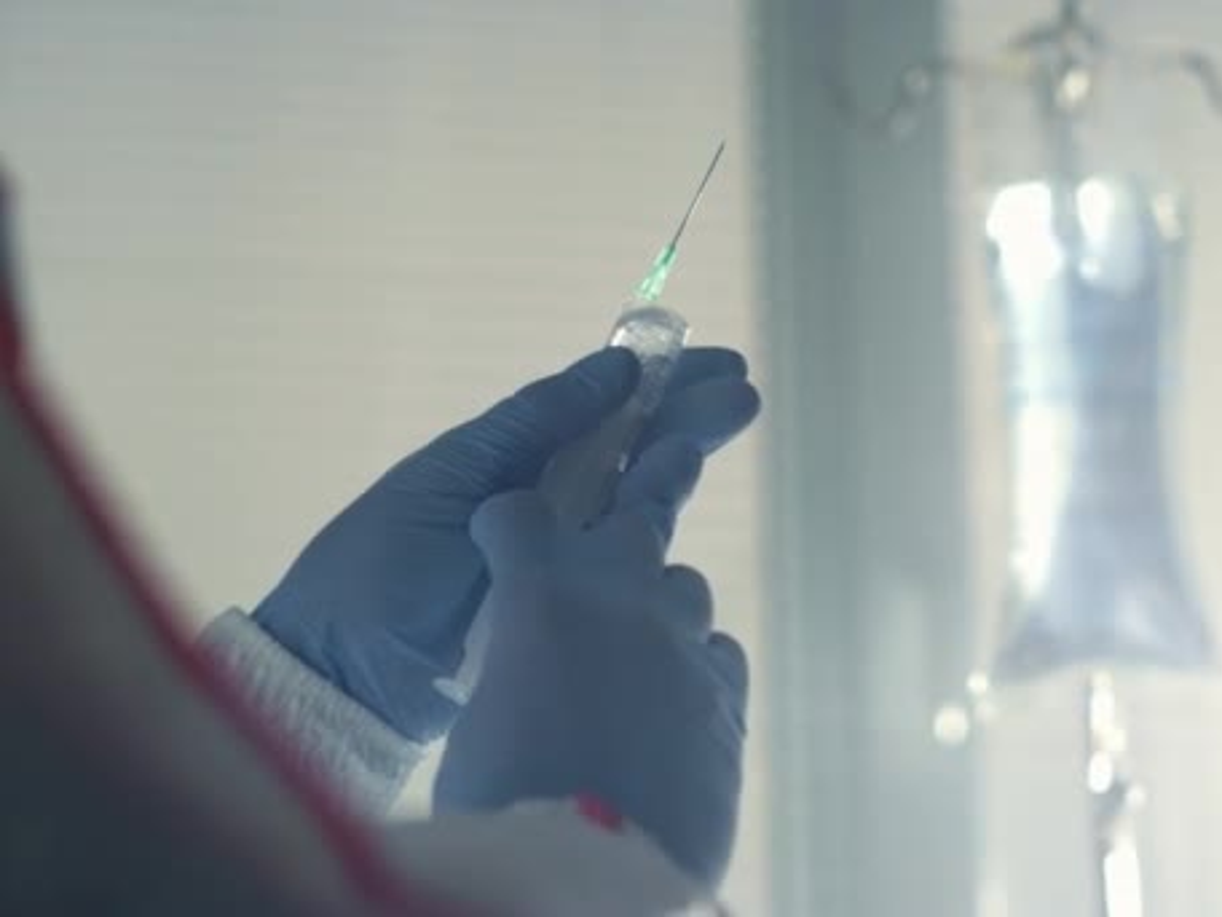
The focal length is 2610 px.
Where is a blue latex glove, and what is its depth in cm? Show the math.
Pixel: (427, 548)
Edges: (304, 660), (722, 349)
Span in the image = √((722 - 304)² + (660 - 349)²) = 521 px
Physical span ≈ 15.3 cm
Depth = focal length · physical span / span in the image = 2610 · 15.3 / 521 = 76.6 cm
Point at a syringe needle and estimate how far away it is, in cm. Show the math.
Pixel: (671, 245)
Edges: (644, 304), (722, 140)
Span in the image = √((722 - 644)² + (304 - 140)²) = 182 px
Physical span ≈ 5.4 cm
Depth = focal length · physical span / span in the image = 2610 · 5.4 / 182 = 77.4 cm
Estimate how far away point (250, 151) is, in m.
1.139
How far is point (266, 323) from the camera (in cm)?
112.5
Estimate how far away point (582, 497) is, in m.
0.731
